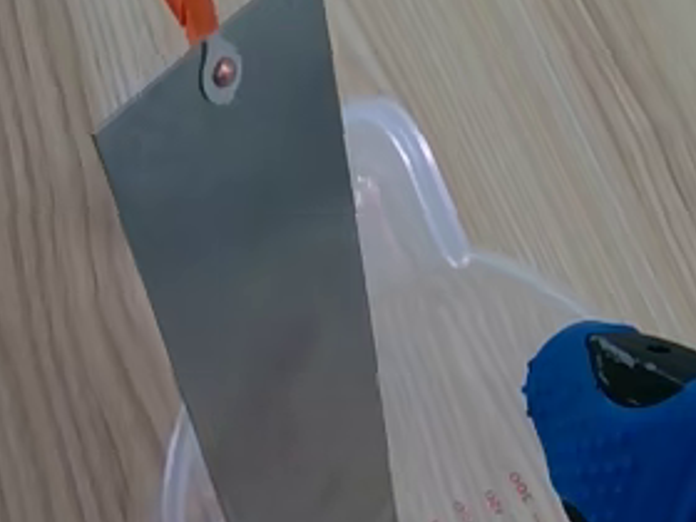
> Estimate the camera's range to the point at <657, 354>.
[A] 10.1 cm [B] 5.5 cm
[A] 10.1 cm
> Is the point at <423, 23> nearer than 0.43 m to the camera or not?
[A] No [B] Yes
[B] Yes
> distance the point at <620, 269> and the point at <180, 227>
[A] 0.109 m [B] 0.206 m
[B] 0.206 m
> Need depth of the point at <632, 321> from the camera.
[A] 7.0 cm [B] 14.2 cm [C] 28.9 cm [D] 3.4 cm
[C] 28.9 cm
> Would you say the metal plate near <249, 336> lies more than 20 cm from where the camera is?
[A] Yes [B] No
[B] No
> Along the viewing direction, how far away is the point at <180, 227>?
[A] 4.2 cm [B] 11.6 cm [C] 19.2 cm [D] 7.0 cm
[B] 11.6 cm
